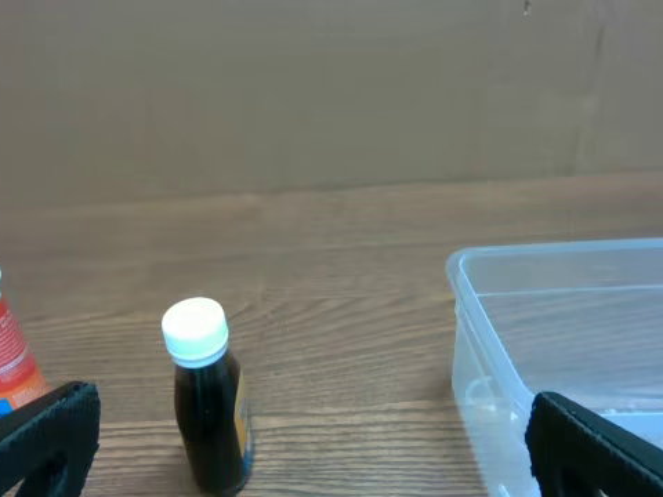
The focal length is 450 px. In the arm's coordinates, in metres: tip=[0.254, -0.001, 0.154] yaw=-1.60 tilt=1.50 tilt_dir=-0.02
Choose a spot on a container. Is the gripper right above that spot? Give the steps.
Container: at (604, 322)
Going straight down, the gripper lands: below the picture
Offset right in the picture: about 0.187 m
Offset up in the picture: about 0.166 m
Picture right, in the arm's axes = (cos(yaw), sin(yaw)) = (cos(-1.60), sin(-1.60)) = (-0.029, -1.000)
Picture up, in the arm's axes = (-sin(yaw), cos(yaw)) = (1.000, -0.029)
Move = offset right * picture right + offset up * picture up = 0.187 * (-0.029, -1.000) + 0.166 * (1.000, -0.029) = (0.161, -0.192) m
Target = tip + move = (0.254, -0.001) + (0.161, -0.192) = (0.415, -0.193) m
Length of the move = sqrt(0.161^2 + (-0.192)^2) = 0.251 m
Lined up (within 0.02 m)? 0.251 >= 0.02, so no
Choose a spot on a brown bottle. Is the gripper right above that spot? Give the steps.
Brown bottle: at (210, 405)
Going straight down, the gripper lands: below the picture
Offset right in the picture: about -0.052 m
Offset up in the picture: about 0.083 m
Picture right, in the arm's axes = (cos(yaw), sin(yaw)) = (cos(-1.60), sin(-1.60)) = (-0.029, -1.000)
Picture up, in the arm's axes = (-sin(yaw), cos(yaw)) = (1.000, -0.029)
Move = offset right * picture right + offset up * picture up = -0.052 * (-0.029, -1.000) + 0.083 * (1.000, -0.029) = (0.085, 0.050) m
Target = tip + move = (0.254, -0.001) + (0.085, 0.050) = (0.339, 0.049) m
Length of the move = sqrt(0.085^2 + 0.050^2) = 0.099 m
Lined up (within 0.02 m)? 0.099 >= 0.02, so no
